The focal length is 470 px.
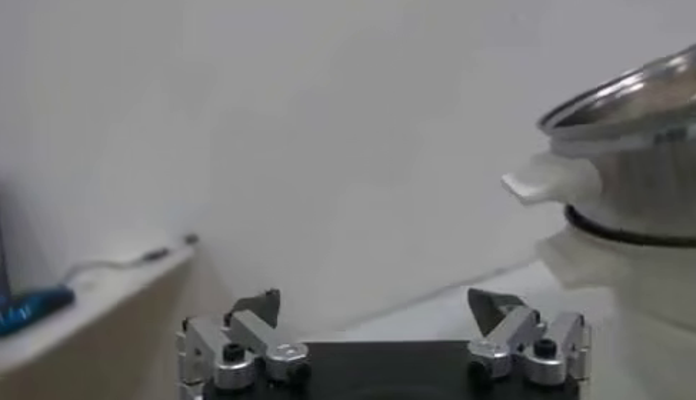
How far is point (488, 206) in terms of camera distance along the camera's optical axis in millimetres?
660

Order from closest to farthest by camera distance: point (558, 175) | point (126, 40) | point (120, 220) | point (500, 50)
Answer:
point (558, 175) < point (500, 50) < point (126, 40) < point (120, 220)

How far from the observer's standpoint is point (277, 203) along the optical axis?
0.696 meters

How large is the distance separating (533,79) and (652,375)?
40.9 cm

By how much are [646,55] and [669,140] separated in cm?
46.1

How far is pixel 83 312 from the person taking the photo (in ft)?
1.652

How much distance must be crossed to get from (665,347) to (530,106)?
40.3 centimetres

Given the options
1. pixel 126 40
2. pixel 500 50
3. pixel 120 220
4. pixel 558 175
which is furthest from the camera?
pixel 120 220

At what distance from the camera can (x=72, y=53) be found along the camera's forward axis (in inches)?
27.17

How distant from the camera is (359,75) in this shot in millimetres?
645

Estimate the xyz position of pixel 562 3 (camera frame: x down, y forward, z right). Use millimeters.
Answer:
(-253, 592, 276)

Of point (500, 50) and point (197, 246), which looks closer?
point (500, 50)

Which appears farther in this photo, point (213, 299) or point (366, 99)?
point (213, 299)

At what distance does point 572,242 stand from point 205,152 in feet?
1.738

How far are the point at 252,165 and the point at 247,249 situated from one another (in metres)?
0.129

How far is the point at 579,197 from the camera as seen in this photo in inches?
11.18

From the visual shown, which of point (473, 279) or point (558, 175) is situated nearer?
point (558, 175)

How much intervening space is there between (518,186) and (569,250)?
0.206 feet

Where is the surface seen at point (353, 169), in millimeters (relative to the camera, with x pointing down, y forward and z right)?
(-44, 673, 8)

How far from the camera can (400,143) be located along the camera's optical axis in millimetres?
658

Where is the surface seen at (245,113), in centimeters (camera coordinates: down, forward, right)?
(-12.5, 67.6, -14.9)

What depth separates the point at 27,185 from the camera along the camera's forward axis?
740 millimetres

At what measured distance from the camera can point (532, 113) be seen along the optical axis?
24.70 inches
